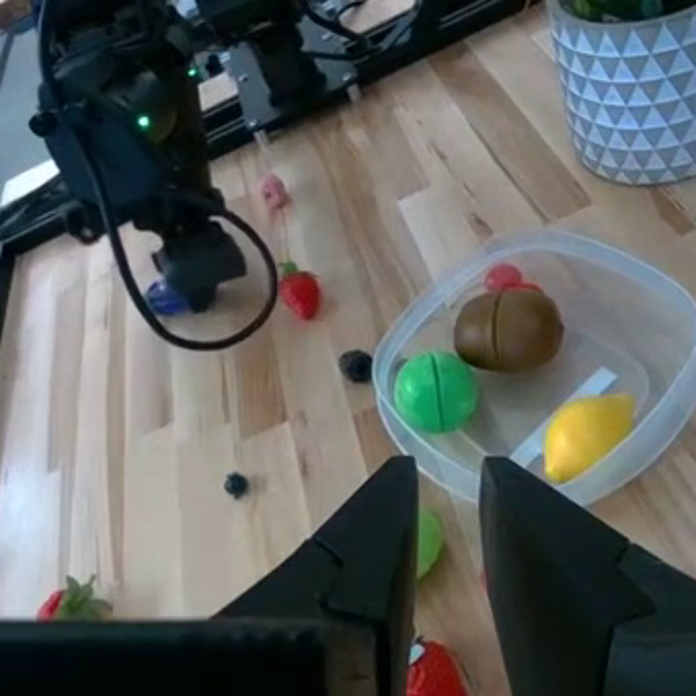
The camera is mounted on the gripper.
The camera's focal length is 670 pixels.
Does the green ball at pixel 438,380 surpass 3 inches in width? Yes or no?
no
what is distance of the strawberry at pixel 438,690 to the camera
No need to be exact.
12 inches, roughly.
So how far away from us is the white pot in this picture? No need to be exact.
Somewhere near 16 inches.
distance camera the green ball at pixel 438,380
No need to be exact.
It's about 15 inches away.
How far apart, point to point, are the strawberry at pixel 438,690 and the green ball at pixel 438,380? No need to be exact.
Roughly 6 inches in a straight line.
